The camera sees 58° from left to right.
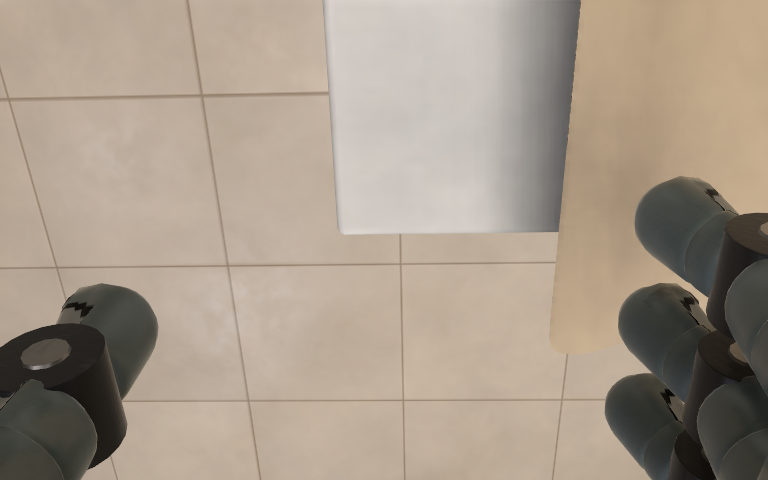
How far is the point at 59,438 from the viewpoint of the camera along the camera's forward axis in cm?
9.2

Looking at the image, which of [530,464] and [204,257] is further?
[530,464]

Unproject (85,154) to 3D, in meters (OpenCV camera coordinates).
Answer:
(-0.477, -0.137, 1.118)

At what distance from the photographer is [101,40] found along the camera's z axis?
1032mm

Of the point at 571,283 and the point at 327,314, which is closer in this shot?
the point at 571,283

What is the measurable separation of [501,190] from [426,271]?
102.1cm

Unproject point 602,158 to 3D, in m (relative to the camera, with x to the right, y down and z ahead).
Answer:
(0.049, -0.018, 0.157)

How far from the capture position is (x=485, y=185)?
18.4 cm

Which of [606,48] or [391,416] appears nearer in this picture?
[606,48]

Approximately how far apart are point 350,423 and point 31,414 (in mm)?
1323

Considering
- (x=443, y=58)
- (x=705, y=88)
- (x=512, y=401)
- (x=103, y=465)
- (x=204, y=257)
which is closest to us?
(x=705, y=88)

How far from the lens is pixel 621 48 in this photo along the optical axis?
0.146 metres

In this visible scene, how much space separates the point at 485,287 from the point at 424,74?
1.065 meters

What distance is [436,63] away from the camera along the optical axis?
0.169m

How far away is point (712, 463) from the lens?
92mm

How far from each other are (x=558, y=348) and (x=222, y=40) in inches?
37.30

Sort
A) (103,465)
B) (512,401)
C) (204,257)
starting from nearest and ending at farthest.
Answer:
(204,257) → (512,401) → (103,465)

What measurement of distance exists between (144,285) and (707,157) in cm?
119.2

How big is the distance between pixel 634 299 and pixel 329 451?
1364mm

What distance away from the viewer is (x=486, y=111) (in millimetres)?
175

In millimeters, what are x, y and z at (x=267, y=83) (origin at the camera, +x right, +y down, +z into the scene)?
(-176, -236, 1056)

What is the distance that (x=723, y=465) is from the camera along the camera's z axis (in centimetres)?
8.8

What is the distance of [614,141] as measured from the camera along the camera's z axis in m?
0.155
